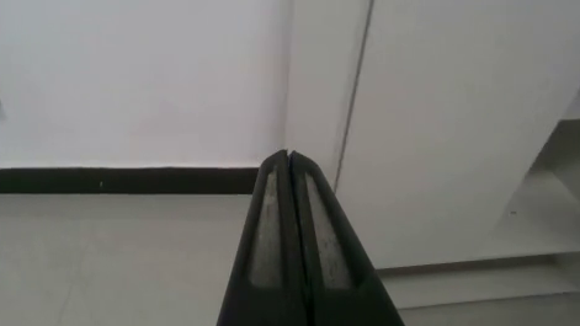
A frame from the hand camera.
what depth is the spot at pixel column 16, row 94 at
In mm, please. 546 mm
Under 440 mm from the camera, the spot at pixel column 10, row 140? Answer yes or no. no
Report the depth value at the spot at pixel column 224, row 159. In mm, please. 651 mm
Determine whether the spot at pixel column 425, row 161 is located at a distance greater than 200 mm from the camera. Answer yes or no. yes
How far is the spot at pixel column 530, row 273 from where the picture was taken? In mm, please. 614 mm
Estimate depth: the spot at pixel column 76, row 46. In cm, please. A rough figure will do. 52 cm
